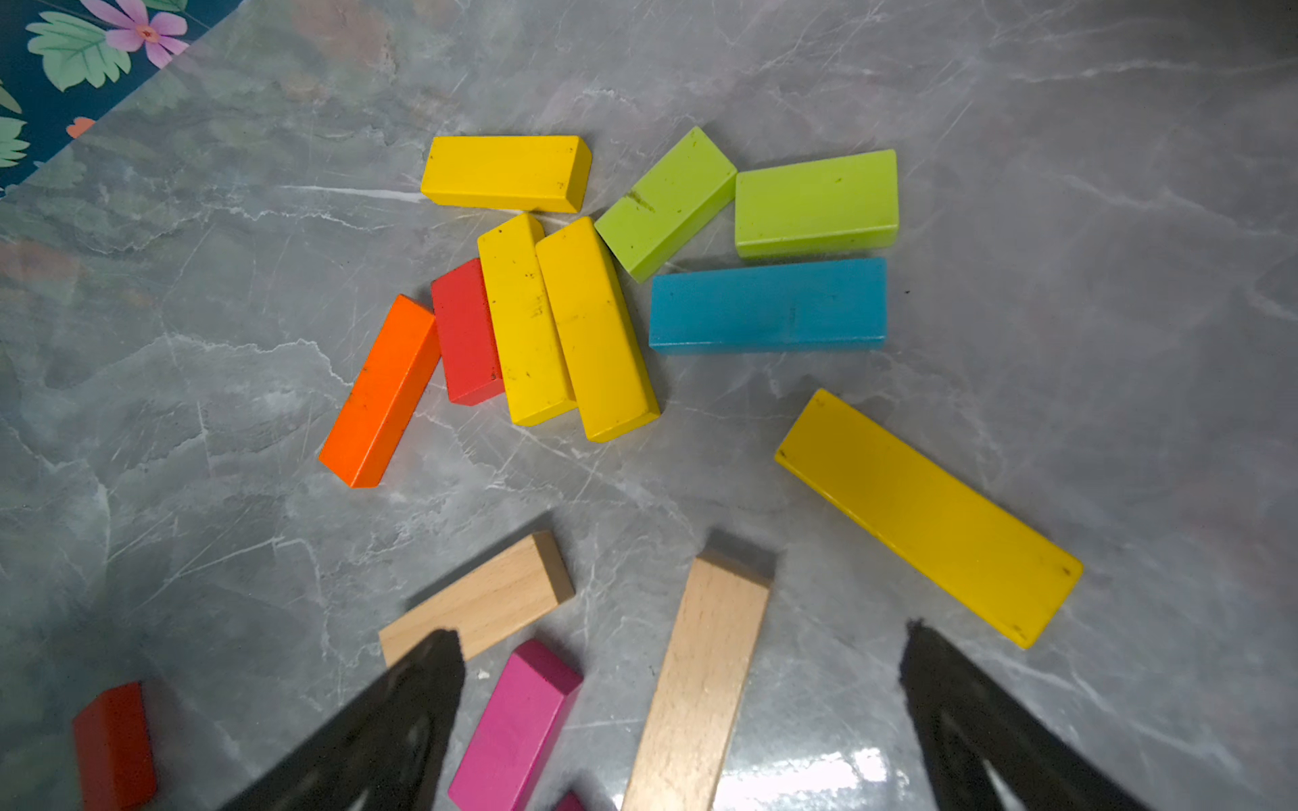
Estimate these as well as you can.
What's the biggest dimension of the blue block at (813, 305), in meters? No need to be exact. Format: JSON -> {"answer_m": 0.09}
Tell me how wide the blue block at (813, 305) is. Give it in meters. No need to be exact. Format: JSON -> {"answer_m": 0.03}
Is the yellow plank at (1002, 570) more than 0.07 m wide, edge to edge? Format: JSON -> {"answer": false}
What's the z-distance of the short red block at (124, 784) from the camera, in meters? No need to be exact. Format: JSON -> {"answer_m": 0.24}
